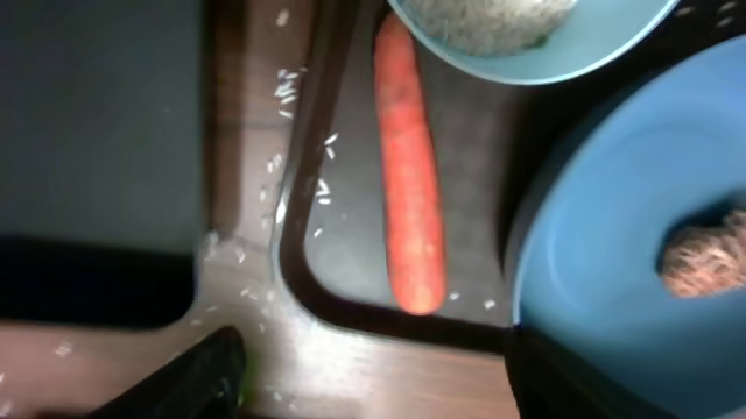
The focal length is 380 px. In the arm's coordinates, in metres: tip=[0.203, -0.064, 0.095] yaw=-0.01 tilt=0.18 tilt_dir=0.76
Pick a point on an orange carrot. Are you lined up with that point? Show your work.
Orange carrot: at (415, 254)
Where the gripper would land: (347, 210)
Error right in the picture: about 0.029 m
Error up in the picture: about -0.014 m
Picture right, in the arm's axes = (cos(yaw), sin(yaw)) = (cos(-0.01), sin(-0.01)) = (1.000, -0.010)
Picture up, in the arm's axes = (-sin(yaw), cos(yaw)) = (0.010, 1.000)
Move = error right * picture right + error up * picture up = 0.029 * (1.000, -0.010) + (-0.014) * (0.010, 1.000) = (0.029, -0.014) m
Target = tip + move = (0.203, -0.064) + (0.029, -0.014) = (0.232, -0.078) m
Distance to move = sqrt(0.029^2 + (-0.014)^2) = 0.032 m
Lined up (within 0.02 m)? 0.032 >= 0.02, so no
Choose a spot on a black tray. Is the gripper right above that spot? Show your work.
Black tray: at (498, 123)
Where the gripper would land: (347, 210)
Error right in the picture: about 0.074 m
Error up in the picture: about 0.043 m
Picture right, in the arm's axes = (cos(yaw), sin(yaw)) = (cos(-0.01), sin(-0.01)) = (1.000, -0.010)
Picture up, in the arm's axes = (-sin(yaw), cos(yaw)) = (0.010, 1.000)
Move = error right * picture right + error up * picture up = 0.074 * (1.000, -0.010) + 0.043 * (0.010, 1.000) = (0.074, 0.042) m
Target = tip + move = (0.203, -0.064) + (0.074, 0.042) = (0.277, -0.022) m
Distance to move = sqrt(0.074^2 + 0.042^2) = 0.085 m
Lined up (within 0.02 m)? 0.085 >= 0.02, so no
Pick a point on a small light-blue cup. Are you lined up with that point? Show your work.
Small light-blue cup: at (607, 25)
Where the gripper would land: (347, 210)
Error right in the picture: about 0.097 m
Error up in the picture: about 0.084 m
Picture right, in the arm's axes = (cos(yaw), sin(yaw)) = (cos(-0.01), sin(-0.01)) = (1.000, -0.010)
Picture up, in the arm's axes = (-sin(yaw), cos(yaw)) = (0.010, 1.000)
Move = error right * picture right + error up * picture up = 0.097 * (1.000, -0.010) + 0.084 * (0.010, 1.000) = (0.098, 0.083) m
Target = tip + move = (0.203, -0.064) + (0.098, 0.083) = (0.301, 0.019) m
Distance to move = sqrt(0.098^2 + 0.083^2) = 0.128 m
Lined up (within 0.02 m)? 0.128 >= 0.02, so no
